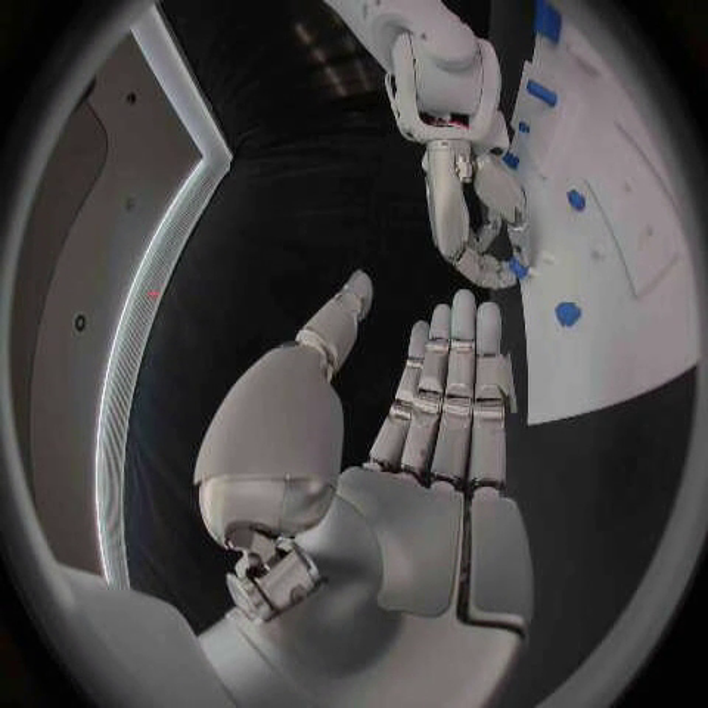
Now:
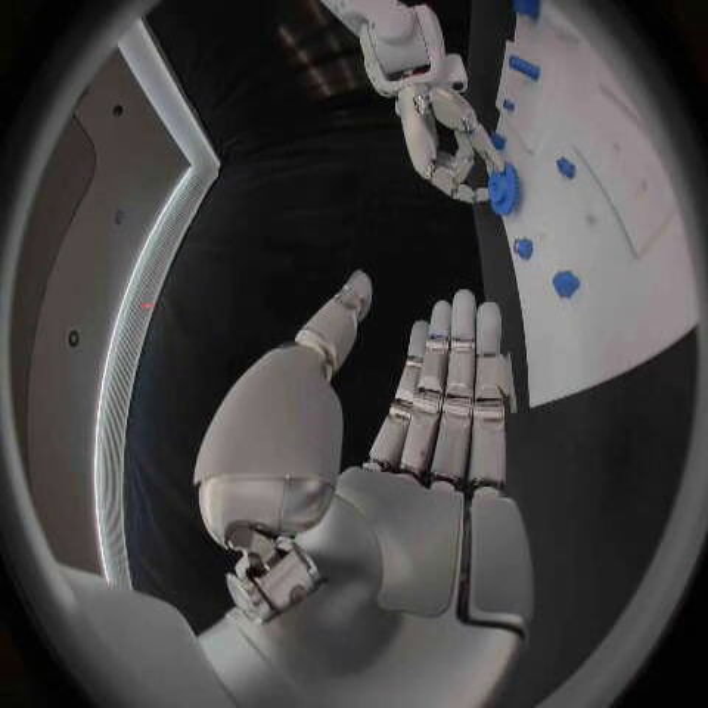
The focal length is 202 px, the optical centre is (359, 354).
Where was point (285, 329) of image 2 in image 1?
[291, 326]
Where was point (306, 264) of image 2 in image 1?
[314, 265]
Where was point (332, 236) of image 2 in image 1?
[342, 239]
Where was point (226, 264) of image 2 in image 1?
[235, 259]
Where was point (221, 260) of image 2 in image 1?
[231, 254]
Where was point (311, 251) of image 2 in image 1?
[321, 252]
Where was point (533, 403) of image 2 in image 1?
[531, 421]
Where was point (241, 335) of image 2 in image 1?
[247, 331]
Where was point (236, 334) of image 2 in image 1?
[243, 329]
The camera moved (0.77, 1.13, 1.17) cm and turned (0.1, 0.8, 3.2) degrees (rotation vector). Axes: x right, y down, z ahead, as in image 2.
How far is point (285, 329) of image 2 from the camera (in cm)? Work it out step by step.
Same point in image 1: (291, 326)
Lens distortion: small
Corrected for the turn = (291, 326) rotated by (-0.1, -0.8, -3.2) degrees = (286, 330)
Shift in x = 286 - 285 = 1 px, too small to triangulate
Estimated depth ≈ 75.3 cm
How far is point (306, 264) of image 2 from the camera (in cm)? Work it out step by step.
Same point in image 1: (314, 265)
Lens distortion: too large to triangulate
Estimated depth ≈ 82.8 cm
